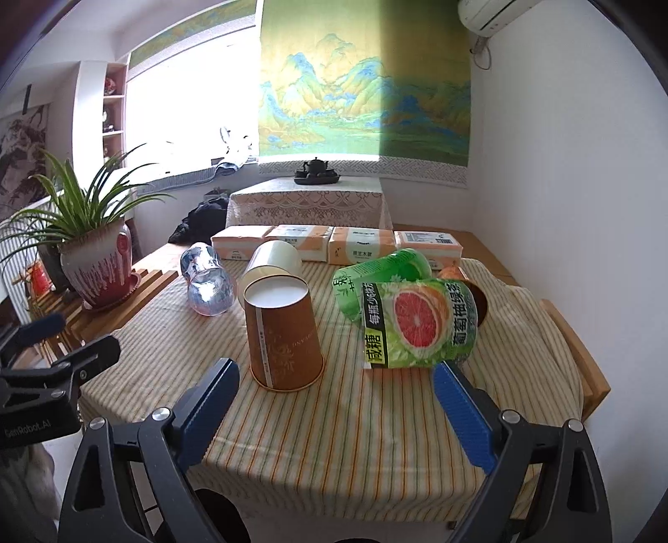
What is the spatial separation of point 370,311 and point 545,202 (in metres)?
1.128

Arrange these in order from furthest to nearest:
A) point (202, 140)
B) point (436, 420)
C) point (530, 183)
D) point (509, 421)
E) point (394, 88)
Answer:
point (202, 140)
point (394, 88)
point (530, 183)
point (436, 420)
point (509, 421)

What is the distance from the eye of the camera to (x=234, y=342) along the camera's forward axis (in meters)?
0.265

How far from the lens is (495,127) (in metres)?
1.116

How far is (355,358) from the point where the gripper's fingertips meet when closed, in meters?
0.127

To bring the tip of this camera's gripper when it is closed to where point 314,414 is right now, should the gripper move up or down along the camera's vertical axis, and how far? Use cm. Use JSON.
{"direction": "down", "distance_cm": 6.6}

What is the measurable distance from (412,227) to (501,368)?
5.353 ft

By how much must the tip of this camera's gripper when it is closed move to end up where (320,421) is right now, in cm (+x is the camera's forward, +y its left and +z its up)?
(5.8, 1.4, -7.0)

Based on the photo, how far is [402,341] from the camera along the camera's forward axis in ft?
0.637

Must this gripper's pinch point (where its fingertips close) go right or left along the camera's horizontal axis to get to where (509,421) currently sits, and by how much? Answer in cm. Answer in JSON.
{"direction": "right", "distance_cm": 5.2}

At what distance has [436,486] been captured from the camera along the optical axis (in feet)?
0.433

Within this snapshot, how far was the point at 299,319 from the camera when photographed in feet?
0.628

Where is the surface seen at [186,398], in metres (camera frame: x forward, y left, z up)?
(0.071, 0.051, -0.037)

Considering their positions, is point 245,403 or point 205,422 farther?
point 245,403

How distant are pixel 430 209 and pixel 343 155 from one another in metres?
0.715

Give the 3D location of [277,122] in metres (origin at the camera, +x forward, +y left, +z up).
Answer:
(1.485, 0.408, 1.164)

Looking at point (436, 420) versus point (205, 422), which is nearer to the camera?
point (205, 422)

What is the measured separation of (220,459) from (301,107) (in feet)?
6.129

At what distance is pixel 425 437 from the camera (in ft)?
0.558

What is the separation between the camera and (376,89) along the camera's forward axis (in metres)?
1.293

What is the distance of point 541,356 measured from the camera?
223 millimetres

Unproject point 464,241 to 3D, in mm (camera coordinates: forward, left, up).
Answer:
(1505, -835, 313)

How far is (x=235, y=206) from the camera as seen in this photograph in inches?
44.28

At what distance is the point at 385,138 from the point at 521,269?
1.166m

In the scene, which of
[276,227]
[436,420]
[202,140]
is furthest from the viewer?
[202,140]

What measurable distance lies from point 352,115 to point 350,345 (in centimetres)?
166.8

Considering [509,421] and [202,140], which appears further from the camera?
[202,140]
